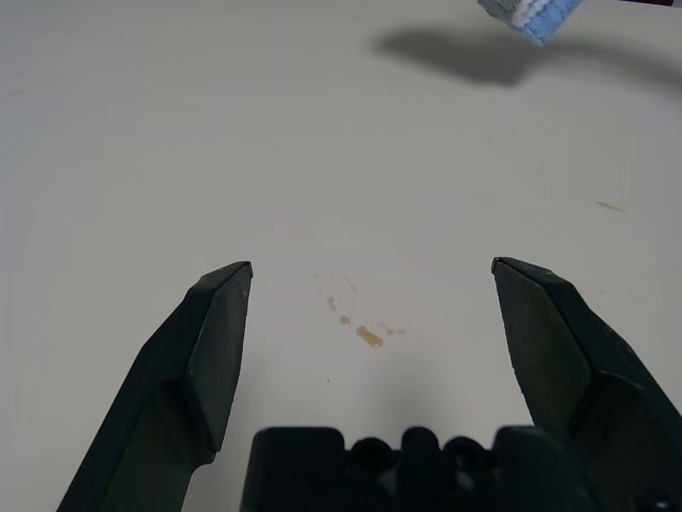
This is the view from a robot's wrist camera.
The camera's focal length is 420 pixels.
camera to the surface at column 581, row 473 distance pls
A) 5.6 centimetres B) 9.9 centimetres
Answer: A
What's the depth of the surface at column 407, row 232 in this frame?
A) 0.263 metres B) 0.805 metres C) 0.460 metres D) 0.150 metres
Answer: A
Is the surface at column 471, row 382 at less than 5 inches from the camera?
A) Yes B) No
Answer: B
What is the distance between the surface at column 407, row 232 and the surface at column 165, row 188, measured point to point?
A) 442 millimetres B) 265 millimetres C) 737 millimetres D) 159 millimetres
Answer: D
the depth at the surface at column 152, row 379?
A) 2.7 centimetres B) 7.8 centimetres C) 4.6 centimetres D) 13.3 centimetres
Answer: B
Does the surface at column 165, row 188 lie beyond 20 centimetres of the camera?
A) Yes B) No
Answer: A
